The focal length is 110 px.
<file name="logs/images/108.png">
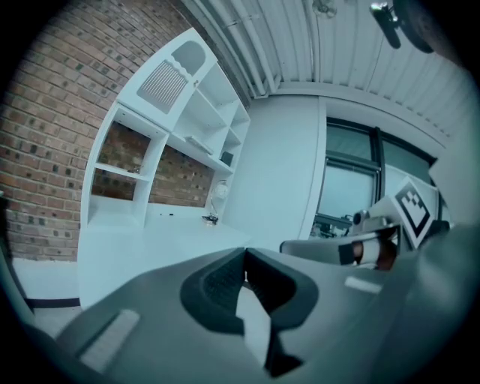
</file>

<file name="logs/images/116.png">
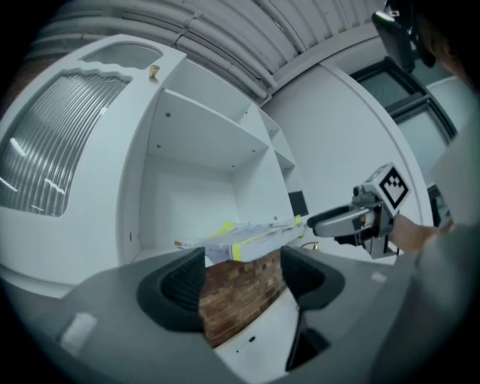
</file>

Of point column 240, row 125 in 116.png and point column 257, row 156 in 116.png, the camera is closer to point column 257, row 156 in 116.png.
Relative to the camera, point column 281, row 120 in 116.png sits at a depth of 1053 mm.
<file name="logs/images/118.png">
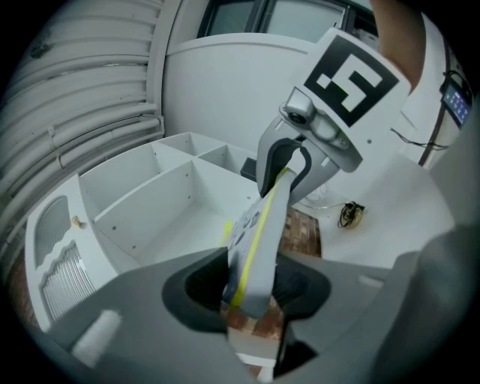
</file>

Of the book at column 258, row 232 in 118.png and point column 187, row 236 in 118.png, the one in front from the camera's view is the book at column 258, row 232 in 118.png.
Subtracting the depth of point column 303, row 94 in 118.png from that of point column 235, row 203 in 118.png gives 396 mm.
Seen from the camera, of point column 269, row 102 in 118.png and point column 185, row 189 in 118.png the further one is point column 269, row 102 in 118.png.
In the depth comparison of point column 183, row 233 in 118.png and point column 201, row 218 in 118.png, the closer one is point column 183, row 233 in 118.png.
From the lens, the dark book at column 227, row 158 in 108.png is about 989 mm away.
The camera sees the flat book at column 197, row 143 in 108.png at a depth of 582 mm.
